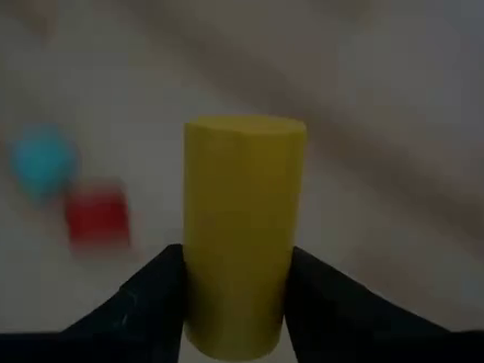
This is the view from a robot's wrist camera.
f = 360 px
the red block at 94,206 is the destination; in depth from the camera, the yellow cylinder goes farther
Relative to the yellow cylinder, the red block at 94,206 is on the left in the image.
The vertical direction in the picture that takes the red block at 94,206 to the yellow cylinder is up.
